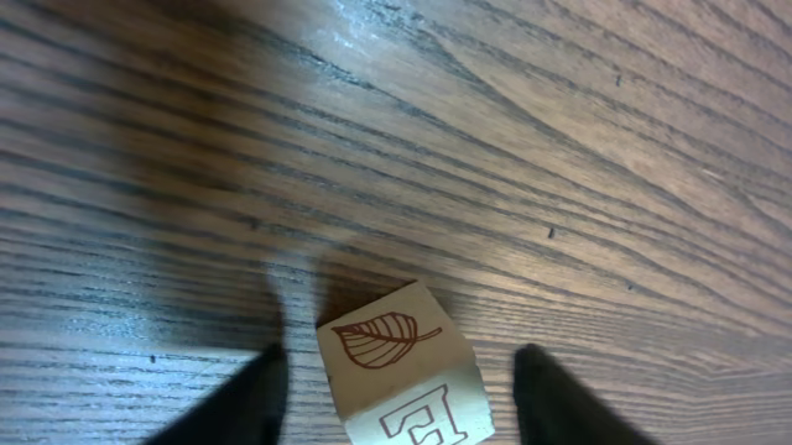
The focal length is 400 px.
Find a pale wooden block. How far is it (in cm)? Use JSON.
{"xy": [394, 346], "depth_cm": 8.8}
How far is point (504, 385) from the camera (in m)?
0.139
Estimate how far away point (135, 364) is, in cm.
9.0
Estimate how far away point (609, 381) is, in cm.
16.2
